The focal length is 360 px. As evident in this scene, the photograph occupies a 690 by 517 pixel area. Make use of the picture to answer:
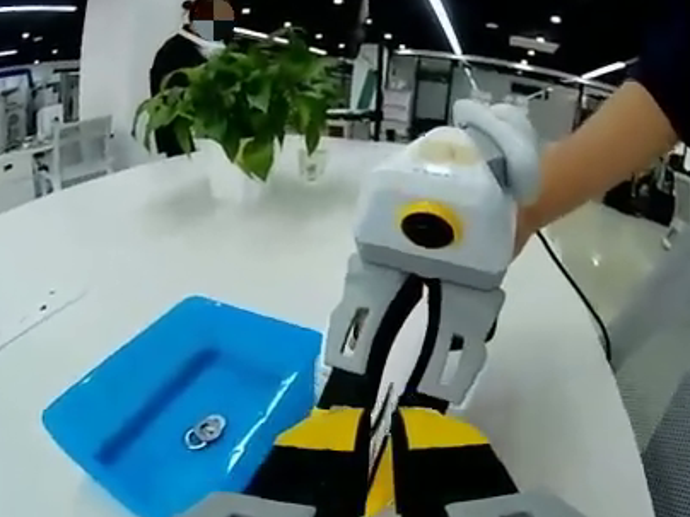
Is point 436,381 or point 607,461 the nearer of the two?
point 436,381

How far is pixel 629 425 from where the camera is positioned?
0.662 feet

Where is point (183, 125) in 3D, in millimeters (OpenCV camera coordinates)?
(-304, -242, 590)

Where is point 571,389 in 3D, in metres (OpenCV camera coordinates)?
(0.192, 0.117, 0.252)

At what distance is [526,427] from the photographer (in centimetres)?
22.2

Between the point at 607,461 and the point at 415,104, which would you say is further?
the point at 415,104

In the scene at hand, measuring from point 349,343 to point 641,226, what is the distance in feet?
18.054

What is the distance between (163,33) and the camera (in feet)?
8.079

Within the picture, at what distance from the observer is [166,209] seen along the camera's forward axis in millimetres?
639

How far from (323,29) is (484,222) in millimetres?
5504

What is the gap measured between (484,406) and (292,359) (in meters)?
0.149

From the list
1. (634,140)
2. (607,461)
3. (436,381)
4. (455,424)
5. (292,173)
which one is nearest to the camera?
(455,424)

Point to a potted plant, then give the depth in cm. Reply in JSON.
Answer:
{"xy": [243, 99], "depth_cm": 54.5}

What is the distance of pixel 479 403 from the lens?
249mm

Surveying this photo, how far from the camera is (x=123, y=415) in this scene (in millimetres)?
201

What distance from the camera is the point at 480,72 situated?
4752 mm

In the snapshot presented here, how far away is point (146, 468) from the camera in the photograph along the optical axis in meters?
0.174

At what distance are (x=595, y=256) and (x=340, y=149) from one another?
107.53 inches
